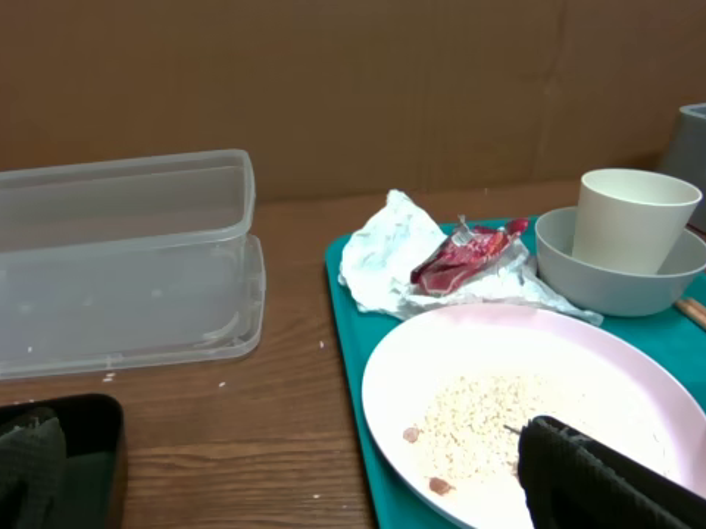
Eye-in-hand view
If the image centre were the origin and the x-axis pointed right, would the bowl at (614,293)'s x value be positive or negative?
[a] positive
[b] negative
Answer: a
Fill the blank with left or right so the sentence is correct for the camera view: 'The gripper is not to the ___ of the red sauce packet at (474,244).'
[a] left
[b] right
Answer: b
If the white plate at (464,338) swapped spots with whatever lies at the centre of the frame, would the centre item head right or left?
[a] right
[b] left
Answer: a
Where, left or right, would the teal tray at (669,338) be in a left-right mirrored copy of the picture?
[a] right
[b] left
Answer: b
